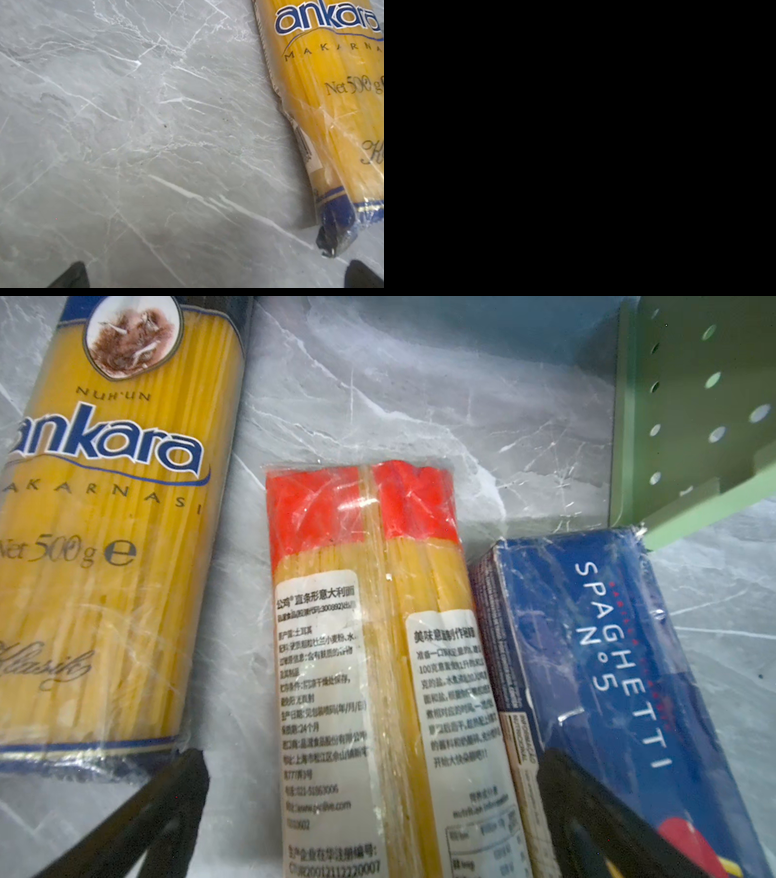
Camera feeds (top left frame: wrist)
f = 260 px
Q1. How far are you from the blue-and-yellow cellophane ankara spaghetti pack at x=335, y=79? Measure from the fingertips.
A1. Estimated at 11.1 centimetres.

